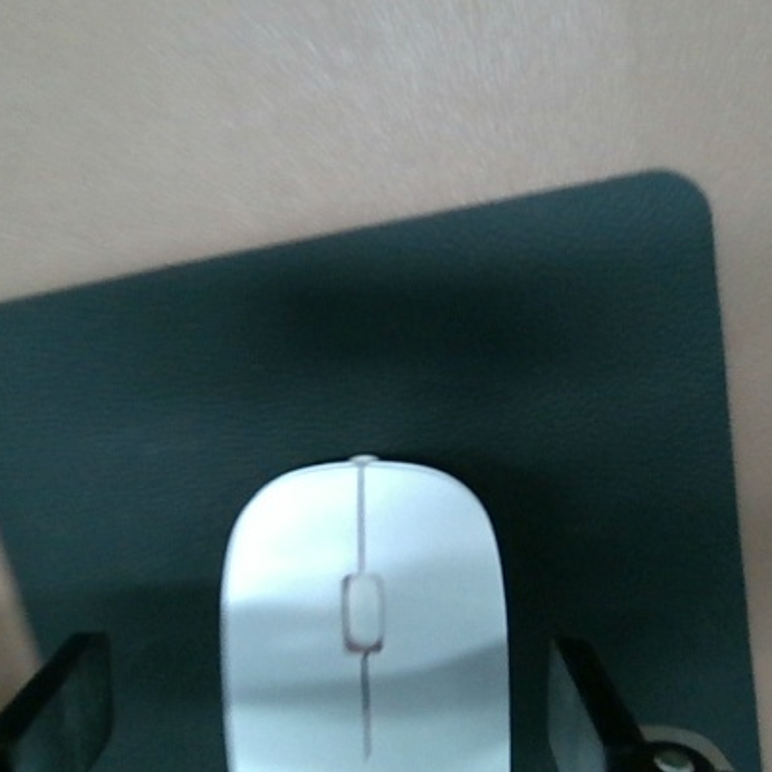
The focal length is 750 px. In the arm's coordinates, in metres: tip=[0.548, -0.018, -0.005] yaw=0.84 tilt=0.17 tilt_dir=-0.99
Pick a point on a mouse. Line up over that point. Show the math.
Mouse: at (361, 600)
Spot straight below the gripper: (331, 654)
Gap right in the image ≈ 0.008 m
Gap up in the image ≈ 0.018 m
Image right, in the arm's axes = (cos(yaw), sin(yaw)) = (cos(0.84), sin(0.84)) = (0.667, 0.745)
Image up, in the arm's axes = (-sin(yaw), cos(yaw)) = (-0.745, 0.667)
Move = gap right × image right + gap up × image up = 0.008 × (0.667, 0.745) + 0.018 × (-0.745, 0.667) = (-0.008, 0.018) m
New position = tip + move = (0.548, -0.018) + (-0.008, 0.018) = (0.540, 0.000) m
Length of the move = √((-0.008)² + 0.018²) = 0.01970 m
Lined up already (within 0.02 m)? 0.01970 < 0.02, so yes
